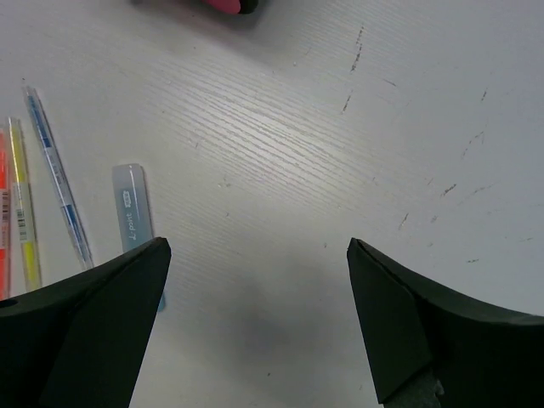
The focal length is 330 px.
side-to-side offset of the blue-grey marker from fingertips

0.106 meters left, approximately.

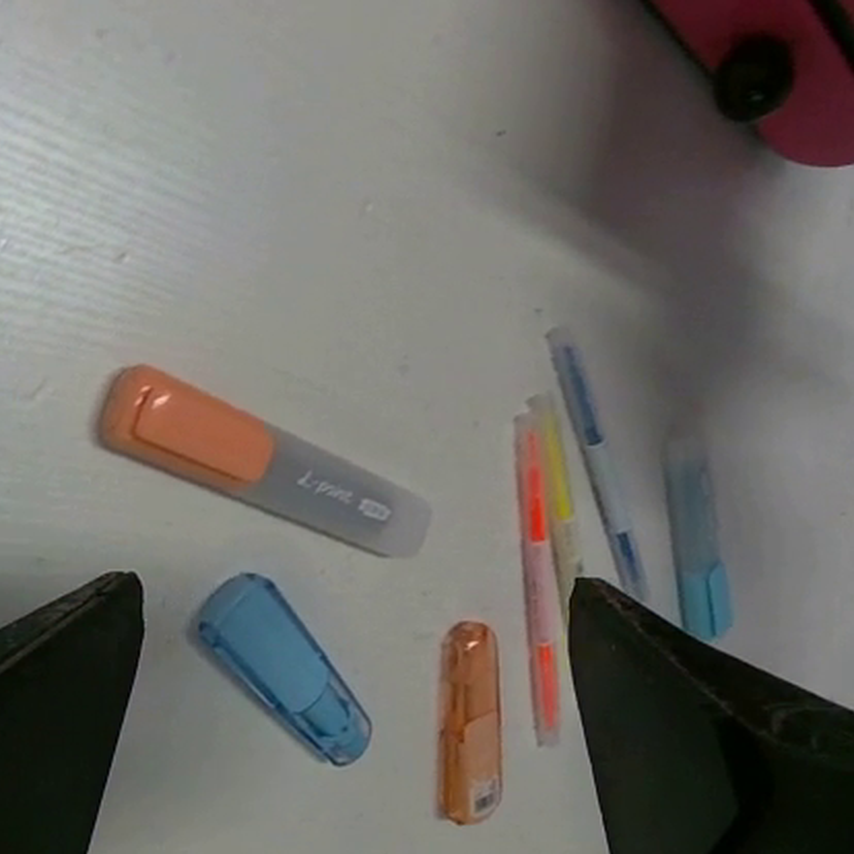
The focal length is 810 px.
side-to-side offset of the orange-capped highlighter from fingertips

0.032 meters left, approximately.

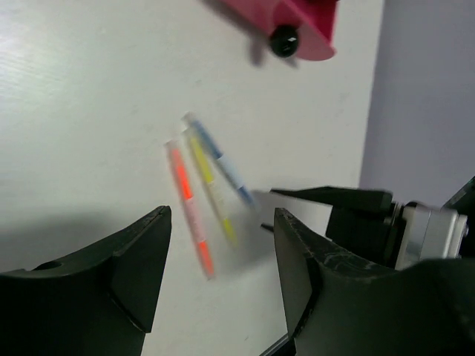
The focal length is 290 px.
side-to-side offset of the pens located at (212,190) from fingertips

0.014 meters left, approximately.

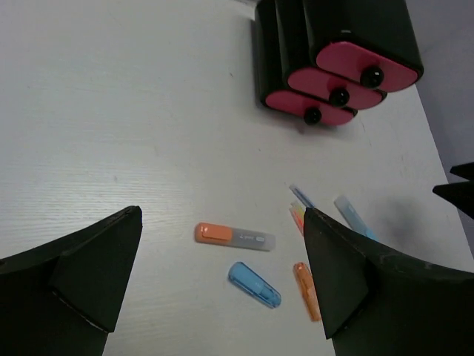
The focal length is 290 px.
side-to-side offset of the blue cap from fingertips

0.034 meters right, approximately.

